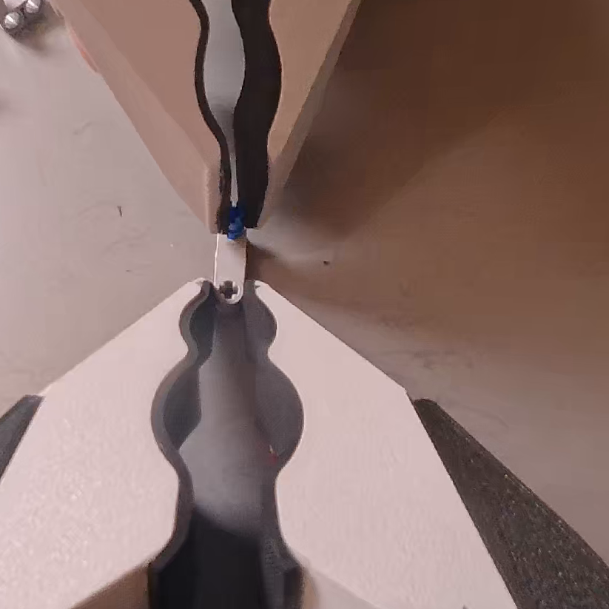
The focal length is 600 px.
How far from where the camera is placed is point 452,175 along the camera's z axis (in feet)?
0.58

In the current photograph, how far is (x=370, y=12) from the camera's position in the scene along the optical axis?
19.0 cm

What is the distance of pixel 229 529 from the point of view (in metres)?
0.14

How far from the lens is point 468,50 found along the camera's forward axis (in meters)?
0.19

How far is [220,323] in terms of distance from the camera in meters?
0.15

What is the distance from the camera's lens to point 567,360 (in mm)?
162

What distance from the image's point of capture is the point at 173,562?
69 mm

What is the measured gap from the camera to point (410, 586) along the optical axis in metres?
0.07

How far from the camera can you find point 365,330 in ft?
0.52
